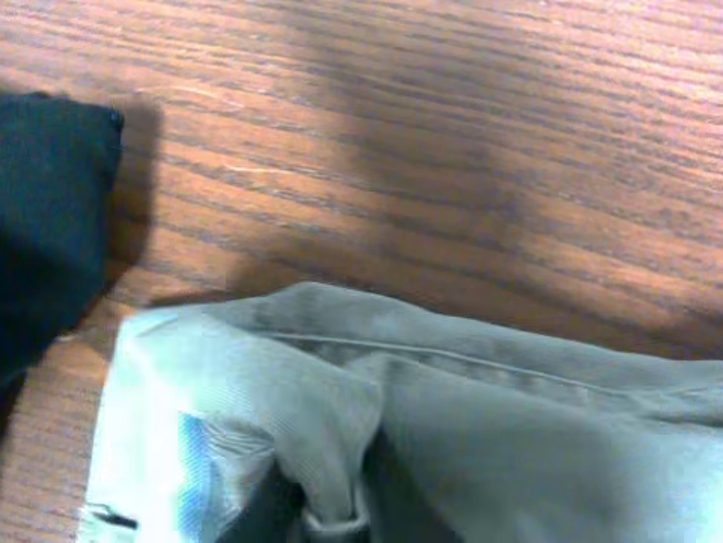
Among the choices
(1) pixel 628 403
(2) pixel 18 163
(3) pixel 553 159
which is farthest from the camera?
(3) pixel 553 159

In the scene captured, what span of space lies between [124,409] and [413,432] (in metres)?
0.07

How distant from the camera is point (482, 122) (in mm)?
153

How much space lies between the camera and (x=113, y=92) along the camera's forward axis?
14.8 cm

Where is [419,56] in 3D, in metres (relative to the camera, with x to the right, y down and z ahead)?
(0.018, -0.069, 0.158)

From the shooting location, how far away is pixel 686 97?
0.522 ft

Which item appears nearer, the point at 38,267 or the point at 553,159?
the point at 38,267

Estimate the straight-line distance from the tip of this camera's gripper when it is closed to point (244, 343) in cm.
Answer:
3.6

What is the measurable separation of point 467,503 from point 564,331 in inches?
2.09

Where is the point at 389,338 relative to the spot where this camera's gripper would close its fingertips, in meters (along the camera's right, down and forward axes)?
(0.015, -0.016, 0.036)

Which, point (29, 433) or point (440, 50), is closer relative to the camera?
point (29, 433)

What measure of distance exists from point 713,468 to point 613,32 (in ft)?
0.43

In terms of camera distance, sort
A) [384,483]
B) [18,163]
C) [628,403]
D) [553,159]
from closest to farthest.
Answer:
[384,483] → [18,163] → [628,403] → [553,159]

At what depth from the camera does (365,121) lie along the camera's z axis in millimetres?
151

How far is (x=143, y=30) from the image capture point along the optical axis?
0.15 meters

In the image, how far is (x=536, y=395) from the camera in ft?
0.42

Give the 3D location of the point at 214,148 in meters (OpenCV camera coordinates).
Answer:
(-0.045, -0.037, 0.146)

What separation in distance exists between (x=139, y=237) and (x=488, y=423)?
0.356 feet

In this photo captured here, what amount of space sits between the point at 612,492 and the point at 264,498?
0.326ft

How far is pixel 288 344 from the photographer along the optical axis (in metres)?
0.13

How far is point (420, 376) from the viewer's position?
128mm

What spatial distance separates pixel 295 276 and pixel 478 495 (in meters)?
0.07

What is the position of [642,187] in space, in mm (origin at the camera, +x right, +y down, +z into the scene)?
(83, -25, 151)

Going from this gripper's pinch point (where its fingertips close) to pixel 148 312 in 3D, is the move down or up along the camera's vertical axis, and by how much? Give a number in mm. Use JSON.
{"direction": "up", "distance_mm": 22}

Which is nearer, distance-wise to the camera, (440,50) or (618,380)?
(618,380)

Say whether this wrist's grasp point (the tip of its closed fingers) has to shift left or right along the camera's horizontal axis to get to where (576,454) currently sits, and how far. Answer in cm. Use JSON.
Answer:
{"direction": "right", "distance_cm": 6.1}

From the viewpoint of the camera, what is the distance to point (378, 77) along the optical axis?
0.508ft
